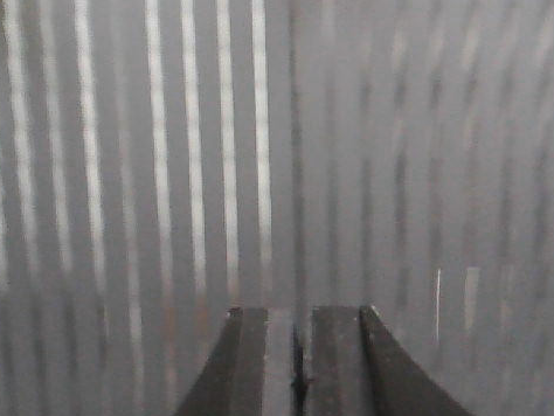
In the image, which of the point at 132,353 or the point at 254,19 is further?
the point at 132,353

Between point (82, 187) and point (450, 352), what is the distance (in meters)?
0.19

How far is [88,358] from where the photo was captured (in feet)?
0.96

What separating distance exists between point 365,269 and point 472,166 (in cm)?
6.9

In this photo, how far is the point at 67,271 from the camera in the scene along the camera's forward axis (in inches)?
11.35

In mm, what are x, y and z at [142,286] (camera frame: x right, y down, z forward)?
(-65, 38, 286)

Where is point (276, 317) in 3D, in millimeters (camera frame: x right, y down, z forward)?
(0, 20, 106)

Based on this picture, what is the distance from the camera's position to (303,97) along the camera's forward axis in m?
0.27

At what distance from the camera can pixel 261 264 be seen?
279mm

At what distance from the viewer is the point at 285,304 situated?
280 mm

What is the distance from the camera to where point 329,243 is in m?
0.28

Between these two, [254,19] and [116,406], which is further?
[116,406]

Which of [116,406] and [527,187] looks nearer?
[527,187]

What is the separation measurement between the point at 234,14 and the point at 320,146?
7.2 cm

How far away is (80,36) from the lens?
0.27 m

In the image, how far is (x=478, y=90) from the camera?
259mm

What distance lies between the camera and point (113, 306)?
28.9 cm

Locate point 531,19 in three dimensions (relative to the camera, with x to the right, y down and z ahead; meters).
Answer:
(0.113, -0.084, 0.253)

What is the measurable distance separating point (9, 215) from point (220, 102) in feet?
0.38

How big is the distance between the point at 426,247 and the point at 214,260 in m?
0.10

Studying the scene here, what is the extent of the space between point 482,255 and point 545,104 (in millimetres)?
75
